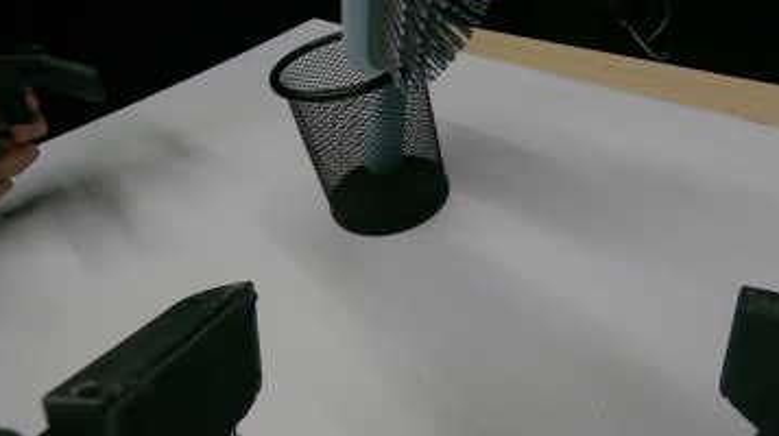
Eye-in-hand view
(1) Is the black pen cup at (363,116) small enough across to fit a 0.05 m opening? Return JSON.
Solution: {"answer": false}
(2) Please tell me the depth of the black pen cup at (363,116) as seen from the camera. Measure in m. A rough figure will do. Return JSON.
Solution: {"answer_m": 0.25}
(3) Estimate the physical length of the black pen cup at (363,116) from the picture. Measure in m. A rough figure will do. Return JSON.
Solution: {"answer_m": 0.13}
